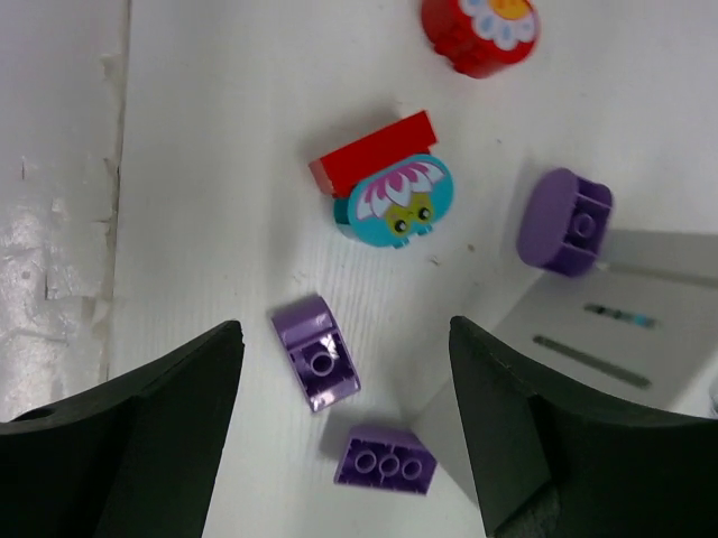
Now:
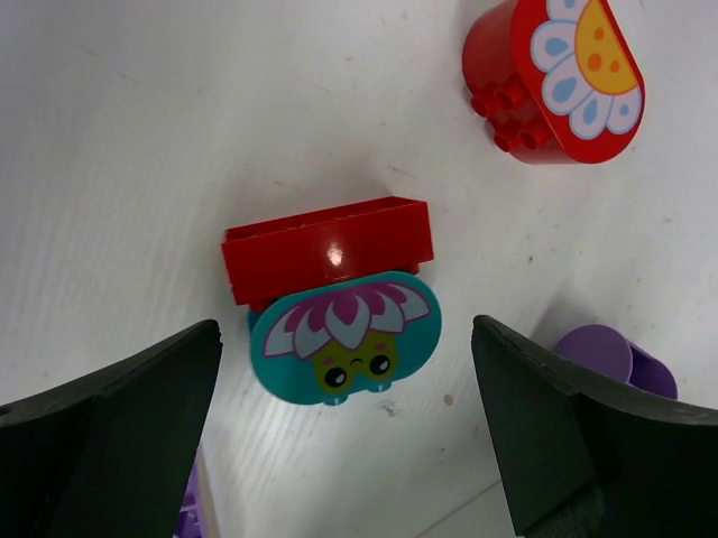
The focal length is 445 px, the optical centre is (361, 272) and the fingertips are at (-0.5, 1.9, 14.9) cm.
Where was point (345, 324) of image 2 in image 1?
[397, 191]
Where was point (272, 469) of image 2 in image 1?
[371, 316]
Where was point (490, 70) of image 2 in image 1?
[440, 24]
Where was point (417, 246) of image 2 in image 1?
[426, 136]
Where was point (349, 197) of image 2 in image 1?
[377, 125]
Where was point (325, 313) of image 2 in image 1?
[385, 187]
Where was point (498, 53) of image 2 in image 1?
[442, 13]
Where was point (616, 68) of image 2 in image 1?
[514, 3]
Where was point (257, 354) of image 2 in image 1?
[353, 220]
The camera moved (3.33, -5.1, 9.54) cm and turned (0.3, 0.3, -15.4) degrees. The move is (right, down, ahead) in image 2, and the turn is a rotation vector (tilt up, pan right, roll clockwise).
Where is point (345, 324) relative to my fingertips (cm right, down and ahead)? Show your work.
In image 1: (397, 191)
Lens distortion: small
Corrected for the turn = (397, 191) rotated by (-0.3, -0.3, 15.4) degrees = (415, 206)
Parallax in y = 206 - 324 = -118 px
Pixels from centre = 206 - 272 = -66 px
Depth = (focal length * move down - pixels from centre * move ahead) / parallax = (445 * (-5.1) - (-66) * 9.54) / (-118) = (-2269.5 - (-629.64)) / (-118) = -1639.86 / (-118) = 13.9 cm
Right of the camera = (x - centre x) * depth / focal length = (345 - 361) * 13.9 / 445 = -0.5 cm
Down from the camera = (y - centre y) * depth / focal length = (324 - 272) * 13.9 / 445 = 1.6 cm
From the fingertips = (right, down, depth) - fingertips = (-0.5, 1.6, 13.9) - (-0.5, 1.9, 14.9) = (0.0, -0.3, -1.0) cm
Is that point where the fingertips would close? yes
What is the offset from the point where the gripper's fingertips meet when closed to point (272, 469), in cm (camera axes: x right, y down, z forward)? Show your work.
In image 1: (371, 316)
Lens distortion: small
Corrected for the turn = (371, 316) rotated by (-0.3, -0.3, 15.4) degrees = (356, 319)
Parallax in y = 319 - 469 = -150 px
Pixels from centre = 319 - 272 = 47 px
Depth = (focal length * move down - pixels from centre * move ahead) / parallax = (445 * (-5.1) - 47 * 9.54) / (-150) = (-2269.5 - 448.38) / (-150) = -2717.88 / (-150) = 18.1 cm
Right of the camera = (x - centre x) * depth / focal length = (272 - 361) * 18.1 / 445 = -3.6 cm
Down from the camera = (y - centre y) * depth / focal length = (469 - 272) * 18.1 / 445 = 8.0 cm
From the fingertips = (right, down, depth) - fingertips = (-3.6, 8.0, 18.1) - (-0.5, 1.9, 14.9) = (-3.1, 6.1, 3.2) cm
Is that point where the fingertips would close? no
